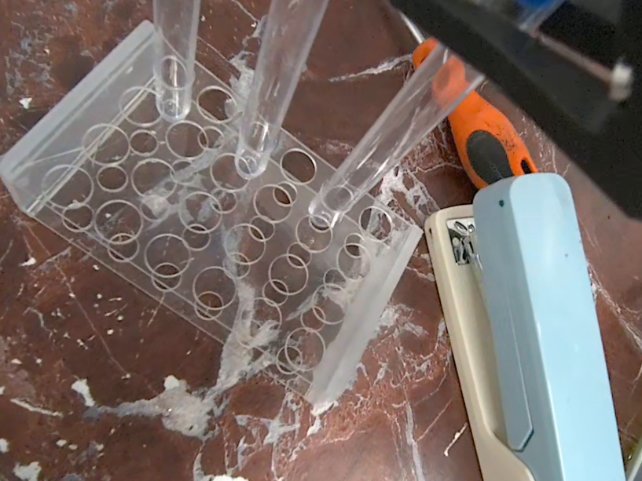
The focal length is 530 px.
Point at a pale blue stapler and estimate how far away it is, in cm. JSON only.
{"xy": [540, 358], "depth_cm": 20.5}
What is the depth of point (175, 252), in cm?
21.5
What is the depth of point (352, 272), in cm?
24.2
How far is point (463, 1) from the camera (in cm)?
11.5
